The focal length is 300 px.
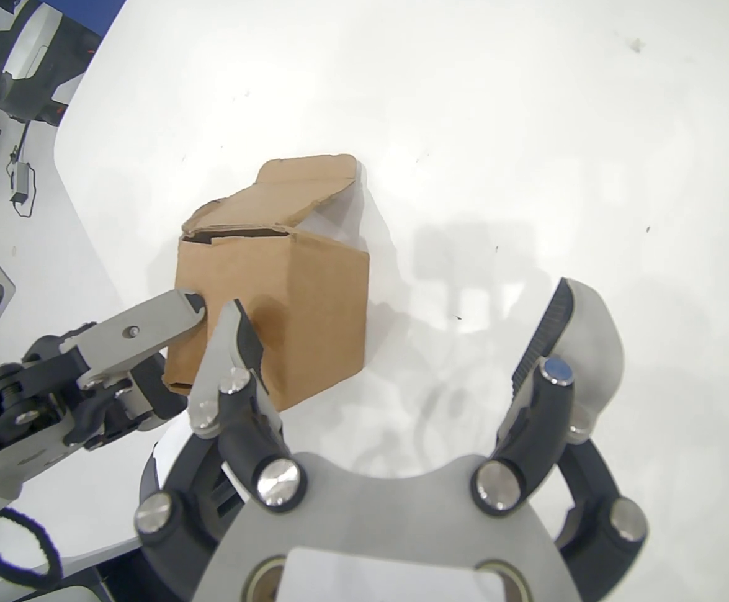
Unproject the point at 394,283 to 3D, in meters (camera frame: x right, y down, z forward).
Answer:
(0.024, -0.011, 0.197)

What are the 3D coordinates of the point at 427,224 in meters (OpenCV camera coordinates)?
(0.044, -0.049, 0.188)

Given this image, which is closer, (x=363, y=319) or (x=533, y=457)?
(x=533, y=457)

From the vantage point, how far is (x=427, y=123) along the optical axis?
0.187m

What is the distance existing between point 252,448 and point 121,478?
1.904 meters

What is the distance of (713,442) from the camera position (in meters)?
0.131

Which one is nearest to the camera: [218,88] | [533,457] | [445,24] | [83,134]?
[533,457]

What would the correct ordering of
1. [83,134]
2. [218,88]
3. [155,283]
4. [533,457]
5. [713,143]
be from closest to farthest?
1. [533,457]
2. [713,143]
3. [218,88]
4. [155,283]
5. [83,134]

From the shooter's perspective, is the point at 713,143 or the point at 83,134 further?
the point at 83,134

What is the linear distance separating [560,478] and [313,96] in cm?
30.6

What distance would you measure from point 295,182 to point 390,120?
79mm

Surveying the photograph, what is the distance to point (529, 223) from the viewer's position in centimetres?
16.4

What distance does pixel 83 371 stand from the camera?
0.125m

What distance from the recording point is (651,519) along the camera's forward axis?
0.142 meters

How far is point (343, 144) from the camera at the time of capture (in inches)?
8.33

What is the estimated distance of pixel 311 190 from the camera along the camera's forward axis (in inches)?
7.34

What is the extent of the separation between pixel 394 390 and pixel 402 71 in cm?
21.9

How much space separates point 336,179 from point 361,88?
0.072 meters

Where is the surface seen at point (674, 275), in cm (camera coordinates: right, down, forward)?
(16.2, -1.3, 13.7)

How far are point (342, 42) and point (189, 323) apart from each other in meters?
0.229

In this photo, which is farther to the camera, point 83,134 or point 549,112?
point 83,134

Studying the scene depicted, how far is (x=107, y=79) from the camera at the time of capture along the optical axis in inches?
13.39

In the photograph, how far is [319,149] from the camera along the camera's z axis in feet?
0.722
